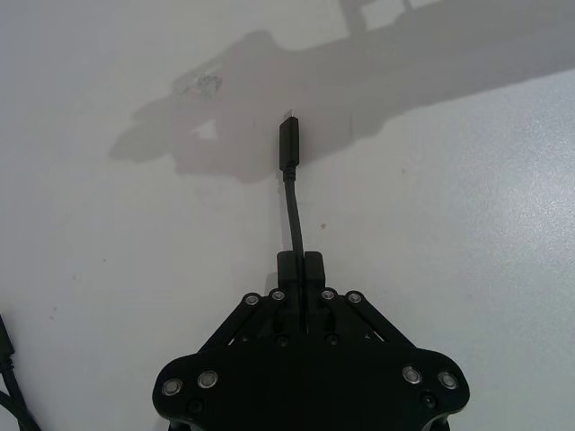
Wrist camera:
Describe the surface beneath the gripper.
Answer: A smooth, whitish-grey surface
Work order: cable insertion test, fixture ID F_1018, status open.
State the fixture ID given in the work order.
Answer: The fixture ID in the work order is F_1018.
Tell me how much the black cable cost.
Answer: The photo can't show what the cable cost, so I can't tell.
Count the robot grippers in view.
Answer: One gripper
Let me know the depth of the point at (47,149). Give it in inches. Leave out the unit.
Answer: 8.4
